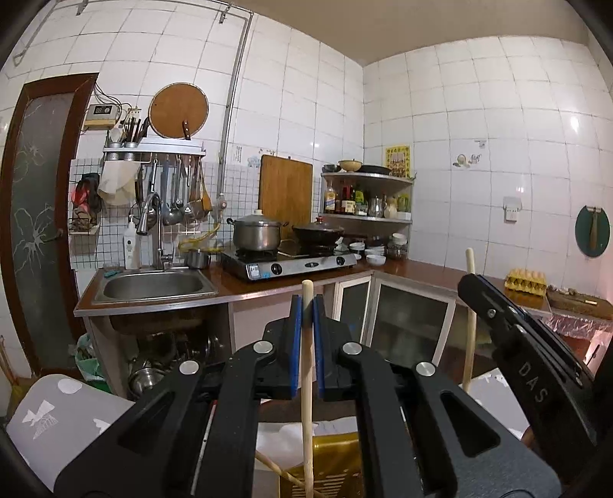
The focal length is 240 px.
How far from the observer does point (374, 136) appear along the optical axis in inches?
79.25

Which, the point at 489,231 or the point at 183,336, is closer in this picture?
the point at 183,336

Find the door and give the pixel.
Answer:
(36, 214)

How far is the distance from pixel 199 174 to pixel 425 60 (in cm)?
212.0

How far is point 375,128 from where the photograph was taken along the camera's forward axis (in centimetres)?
199.5

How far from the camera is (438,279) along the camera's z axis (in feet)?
3.995

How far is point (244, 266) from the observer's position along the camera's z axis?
99.4 cm

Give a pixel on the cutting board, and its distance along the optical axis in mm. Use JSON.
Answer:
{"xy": [285, 189], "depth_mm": 1612}

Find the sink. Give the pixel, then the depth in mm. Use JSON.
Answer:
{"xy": [153, 285], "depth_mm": 846}

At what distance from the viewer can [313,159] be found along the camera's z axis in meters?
1.767

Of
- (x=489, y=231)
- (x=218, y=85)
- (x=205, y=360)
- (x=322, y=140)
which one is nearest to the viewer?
(x=205, y=360)

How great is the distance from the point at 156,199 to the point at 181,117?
1.728 ft

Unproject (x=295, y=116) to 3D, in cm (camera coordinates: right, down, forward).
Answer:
(-8.3, -95.9, 160.1)

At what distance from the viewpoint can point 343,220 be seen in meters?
1.950

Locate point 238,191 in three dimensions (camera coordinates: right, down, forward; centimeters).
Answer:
(-42.5, -32.9, 141.3)

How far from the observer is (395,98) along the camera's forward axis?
1.781 m

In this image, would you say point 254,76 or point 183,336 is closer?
point 183,336

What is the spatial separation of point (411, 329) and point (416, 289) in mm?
266

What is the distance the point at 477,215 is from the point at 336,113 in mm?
1431

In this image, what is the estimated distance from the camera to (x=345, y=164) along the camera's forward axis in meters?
1.682

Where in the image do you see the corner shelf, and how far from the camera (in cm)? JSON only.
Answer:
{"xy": [367, 197], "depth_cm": 189.1}
